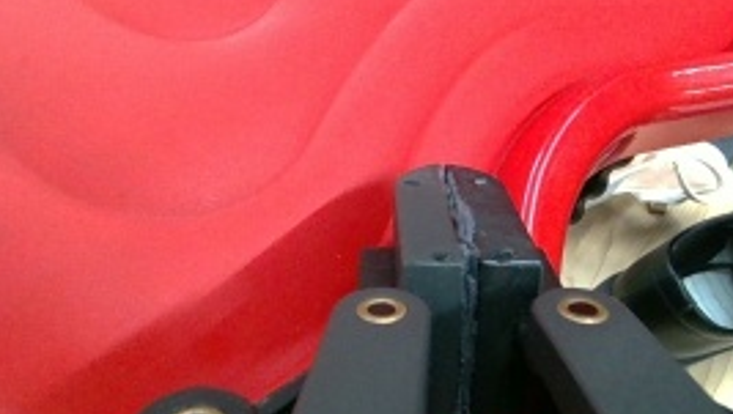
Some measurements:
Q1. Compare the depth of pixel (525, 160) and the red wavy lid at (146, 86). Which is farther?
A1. pixel (525, 160)

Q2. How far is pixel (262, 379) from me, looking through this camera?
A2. 9.9 cm

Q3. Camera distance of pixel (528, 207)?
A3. 10.1 cm

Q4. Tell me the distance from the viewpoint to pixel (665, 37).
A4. 15.4 cm

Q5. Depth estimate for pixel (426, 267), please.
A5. 7.5 cm

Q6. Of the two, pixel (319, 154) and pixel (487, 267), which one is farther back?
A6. pixel (319, 154)

